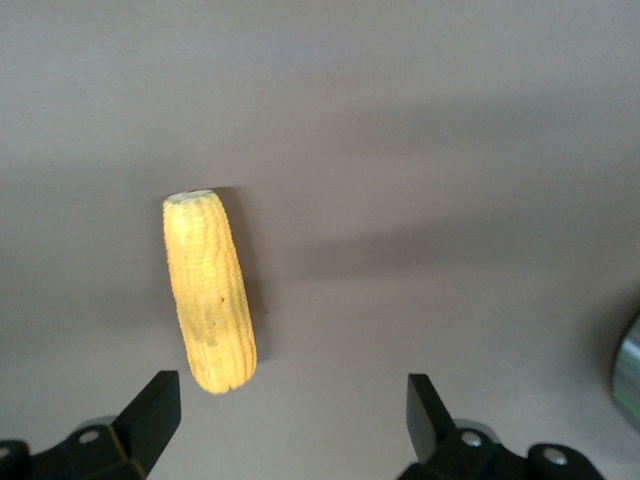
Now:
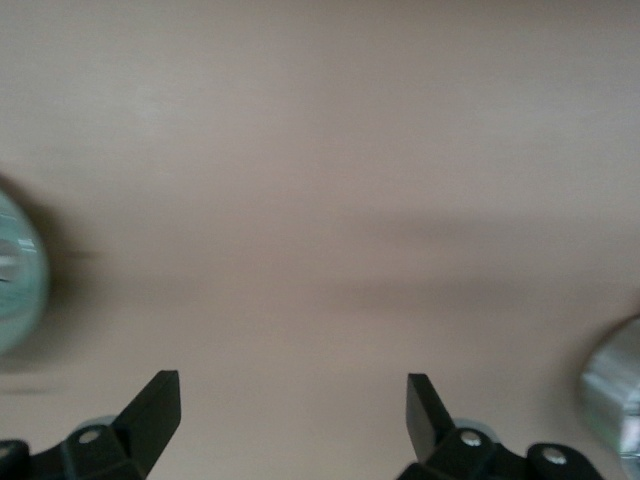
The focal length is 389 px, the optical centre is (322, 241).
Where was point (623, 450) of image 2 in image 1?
out of view
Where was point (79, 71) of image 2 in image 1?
out of view
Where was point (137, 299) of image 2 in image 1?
out of view
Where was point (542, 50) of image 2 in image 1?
out of view
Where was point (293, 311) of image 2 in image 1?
[157, 337]
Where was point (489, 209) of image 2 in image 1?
[434, 131]
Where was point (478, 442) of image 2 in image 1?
on the gripper
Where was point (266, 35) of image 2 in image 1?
out of view
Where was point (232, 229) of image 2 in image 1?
[17, 234]
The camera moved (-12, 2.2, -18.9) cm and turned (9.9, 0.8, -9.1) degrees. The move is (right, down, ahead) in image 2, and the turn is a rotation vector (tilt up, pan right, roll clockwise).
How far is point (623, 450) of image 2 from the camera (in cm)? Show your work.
Match in image 1: out of view, so can't triangulate
Estimated depth ~ 47.2 cm
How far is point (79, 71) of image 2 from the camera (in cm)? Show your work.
Match in image 1: out of view, so can't triangulate
Estimated depth ~ 42.4 cm
